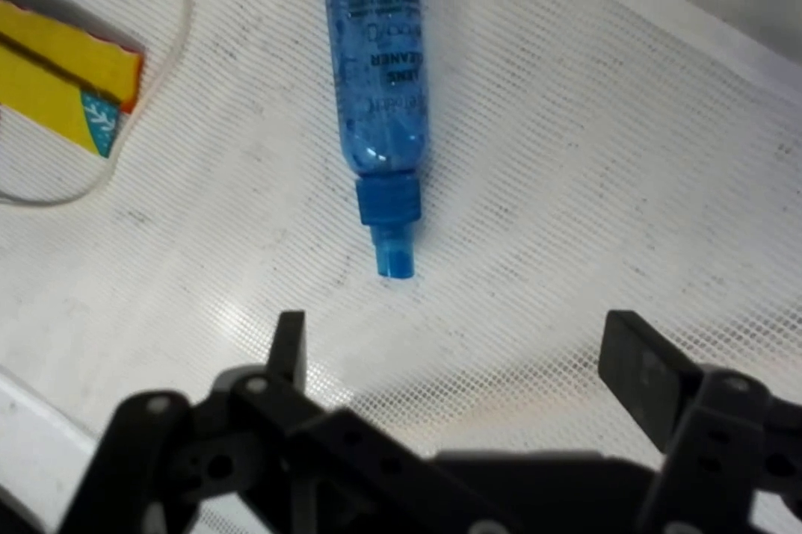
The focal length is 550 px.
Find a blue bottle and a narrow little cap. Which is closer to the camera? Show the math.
Blue bottle: pixel (381, 111), depth ≈ 18.5 cm
Narrow little cap: pixel (393, 252), depth ≈ 20.5 cm
Compare the depths: 18.5 < 20.5
Answer: blue bottle
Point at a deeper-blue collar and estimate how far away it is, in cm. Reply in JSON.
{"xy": [389, 200], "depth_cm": 19.5}
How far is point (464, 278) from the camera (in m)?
0.214
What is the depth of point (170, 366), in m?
0.256
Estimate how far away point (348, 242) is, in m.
0.222
